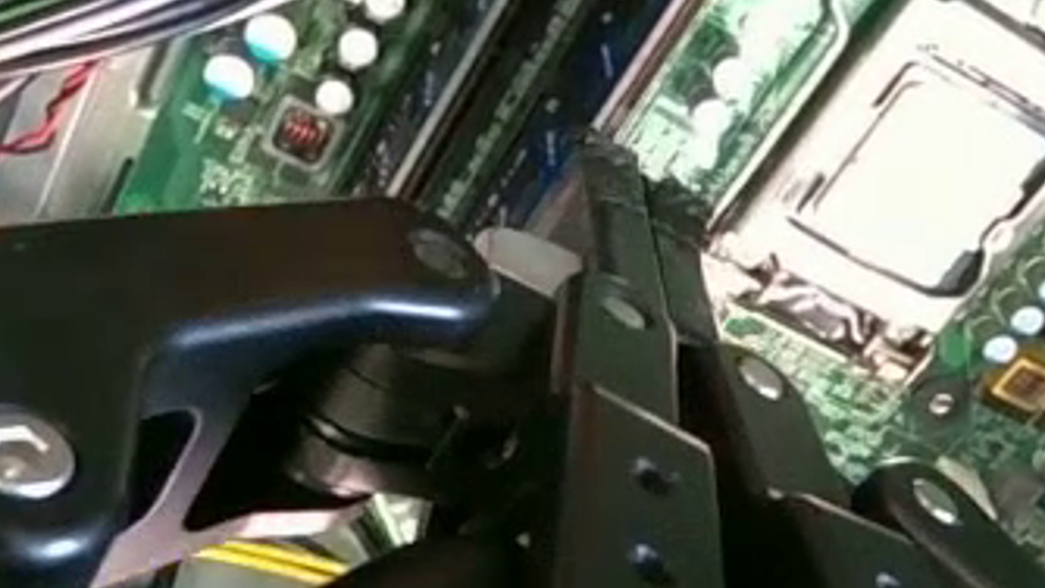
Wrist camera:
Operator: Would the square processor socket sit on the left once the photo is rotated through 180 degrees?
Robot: Yes.
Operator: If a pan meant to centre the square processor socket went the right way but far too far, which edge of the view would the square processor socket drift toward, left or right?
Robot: Left.
